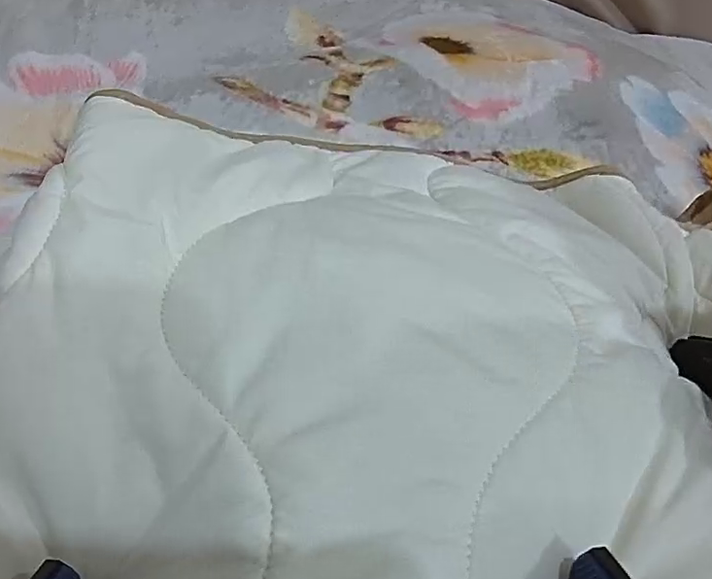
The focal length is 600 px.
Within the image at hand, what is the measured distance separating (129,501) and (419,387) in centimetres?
6.5

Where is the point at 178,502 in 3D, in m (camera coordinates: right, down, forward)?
(-0.035, 0.041, 0.109)

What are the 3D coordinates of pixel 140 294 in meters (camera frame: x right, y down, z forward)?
(-0.052, 0.000, 0.138)

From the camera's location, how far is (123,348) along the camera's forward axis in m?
0.129

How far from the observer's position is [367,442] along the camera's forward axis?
11.7 centimetres

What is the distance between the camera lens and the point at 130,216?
15.4 cm

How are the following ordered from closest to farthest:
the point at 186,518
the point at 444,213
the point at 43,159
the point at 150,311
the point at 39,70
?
the point at 186,518, the point at 150,311, the point at 444,213, the point at 43,159, the point at 39,70

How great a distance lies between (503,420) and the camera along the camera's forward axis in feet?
0.414

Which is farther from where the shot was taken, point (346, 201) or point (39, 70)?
point (39, 70)

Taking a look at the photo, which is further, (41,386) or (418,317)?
(418,317)

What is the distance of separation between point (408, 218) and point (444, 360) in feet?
0.179

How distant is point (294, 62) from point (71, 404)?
32.6 cm

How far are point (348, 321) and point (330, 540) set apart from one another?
0.052 meters

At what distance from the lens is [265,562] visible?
0.100m

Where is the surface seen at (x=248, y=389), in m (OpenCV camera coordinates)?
(-0.023, 0.021, 0.124)

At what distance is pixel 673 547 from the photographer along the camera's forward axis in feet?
0.373

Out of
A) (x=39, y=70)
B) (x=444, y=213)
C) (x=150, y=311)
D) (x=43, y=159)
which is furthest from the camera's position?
(x=39, y=70)

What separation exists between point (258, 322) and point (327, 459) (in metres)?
0.038

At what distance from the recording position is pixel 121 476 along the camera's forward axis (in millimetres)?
112

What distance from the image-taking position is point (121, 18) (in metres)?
0.400

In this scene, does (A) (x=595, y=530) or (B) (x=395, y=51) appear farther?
(B) (x=395, y=51)

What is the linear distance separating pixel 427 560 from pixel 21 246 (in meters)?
0.125

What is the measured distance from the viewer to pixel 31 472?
0.362 feet
